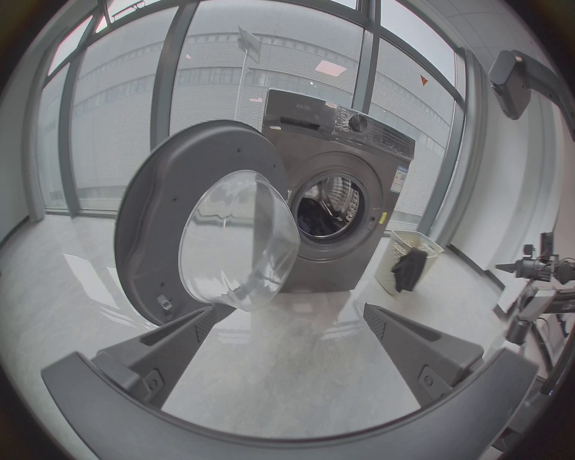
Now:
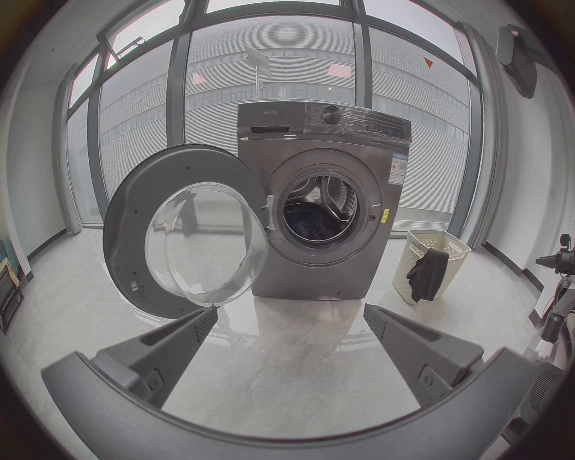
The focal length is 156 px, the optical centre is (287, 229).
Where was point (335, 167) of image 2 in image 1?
[351, 171]
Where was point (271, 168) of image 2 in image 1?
[293, 163]
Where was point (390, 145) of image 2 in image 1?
[397, 159]
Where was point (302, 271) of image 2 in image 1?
[305, 265]
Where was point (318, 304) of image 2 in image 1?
[315, 296]
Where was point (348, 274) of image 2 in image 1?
[344, 268]
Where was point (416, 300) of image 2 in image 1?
[399, 291]
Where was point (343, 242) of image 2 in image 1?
[343, 239]
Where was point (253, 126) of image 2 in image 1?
[284, 117]
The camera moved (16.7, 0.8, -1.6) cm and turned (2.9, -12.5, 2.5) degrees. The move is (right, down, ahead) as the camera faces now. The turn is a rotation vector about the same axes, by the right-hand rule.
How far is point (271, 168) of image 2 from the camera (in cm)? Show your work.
In image 1: (293, 163)
Lens distortion: small
Corrected for the turn = (293, 163) rotated by (-2.9, 12.5, -2.5) degrees = (325, 169)
Disparity in x = 325 - 271 = 54 px
Pixels from centre = 325 - 287 = 38 px
Depth = (focal length * move right - pixels from centre * move ahead) / disparity = (156 * 16.7 - 38 * (-1.6)) / 54 = (2605.2 - (-60.8)) / 54 = 2666 / 54 = 49.4 cm
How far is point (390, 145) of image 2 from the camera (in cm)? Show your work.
In image 1: (397, 159)
Lens distortion: too large to triangulate
Estimated depth: about 41.6 cm
